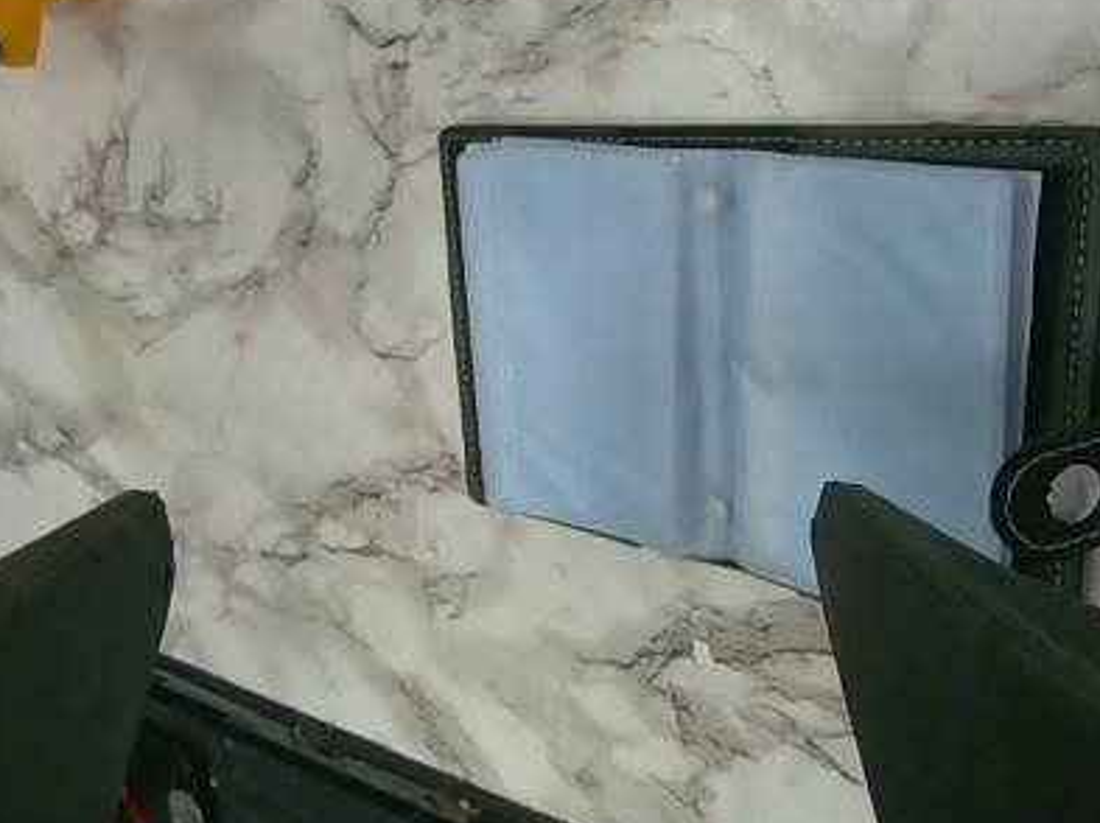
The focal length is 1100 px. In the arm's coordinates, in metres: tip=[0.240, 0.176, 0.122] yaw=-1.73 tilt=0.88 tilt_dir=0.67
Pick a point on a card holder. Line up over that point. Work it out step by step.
Card holder: pixel (715, 320)
Spot straight below the gripper: (835, 343)
Gap right in the picture ≈ -0.030 m
Gap up in the picture ≈ -0.002 m
Picture right, in the arm's axes = (cos(yaw), sin(yaw)) = (cos(-1.73), sin(-1.73)) = (-0.159, -0.987)
Picture up, in the arm's axes = (-sin(yaw), cos(yaw)) = (0.987, -0.159)
Move = gap right × picture right + gap up × picture up = -0.030 × (-0.159, -0.987) + (-0.002) × (0.987, -0.159) = (0.003, 0.030) m
Target = tip + move = (0.240, 0.176) + (0.003, 0.030) = (0.243, 0.206) m
Distance to move = √(0.003² + 0.030²) = 0.030 m
Lined up already (within 0.02 m)? 0.030 ≥ 0.02, so no
